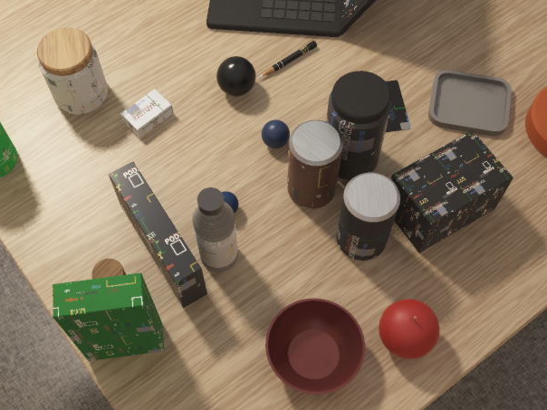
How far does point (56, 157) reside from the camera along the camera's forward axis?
1.05 metres

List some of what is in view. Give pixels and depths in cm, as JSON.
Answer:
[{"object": "tray", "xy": [470, 102], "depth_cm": 108.5}, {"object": "box", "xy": [158, 234], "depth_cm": 89.6}]

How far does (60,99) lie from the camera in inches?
41.21

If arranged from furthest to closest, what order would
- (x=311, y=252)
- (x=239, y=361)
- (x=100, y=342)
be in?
1. (x=311, y=252)
2. (x=239, y=361)
3. (x=100, y=342)

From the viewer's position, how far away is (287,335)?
917 mm

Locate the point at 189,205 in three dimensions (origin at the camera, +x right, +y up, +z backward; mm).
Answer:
(-114, 0, -1012)

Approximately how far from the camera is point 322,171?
91.8 cm

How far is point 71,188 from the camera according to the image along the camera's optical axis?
102.4 centimetres

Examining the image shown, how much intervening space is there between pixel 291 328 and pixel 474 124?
0.40 m

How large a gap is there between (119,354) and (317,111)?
17.41 inches

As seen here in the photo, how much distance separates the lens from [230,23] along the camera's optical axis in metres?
1.14

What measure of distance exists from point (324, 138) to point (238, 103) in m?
0.22

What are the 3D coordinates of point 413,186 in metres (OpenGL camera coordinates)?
(0.172, 0.022, -0.926)

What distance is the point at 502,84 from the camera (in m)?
1.09

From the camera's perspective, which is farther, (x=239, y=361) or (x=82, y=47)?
(x=82, y=47)

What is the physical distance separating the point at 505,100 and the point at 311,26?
0.994 feet

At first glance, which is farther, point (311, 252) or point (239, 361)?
point (311, 252)

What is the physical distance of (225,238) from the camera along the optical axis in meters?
0.89
